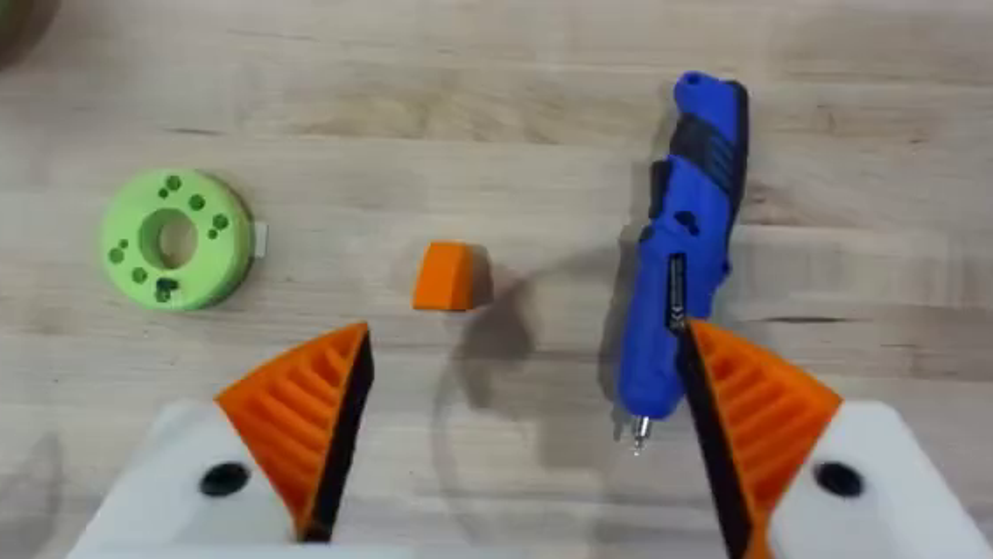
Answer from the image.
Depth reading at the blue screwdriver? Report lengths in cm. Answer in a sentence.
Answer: The depth of the blue screwdriver is 37.0 centimetres.
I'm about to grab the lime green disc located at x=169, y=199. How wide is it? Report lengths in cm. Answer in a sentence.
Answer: From the image, the width of the lime green disc located at x=169, y=199 is estimated at 9.1 centimetres.
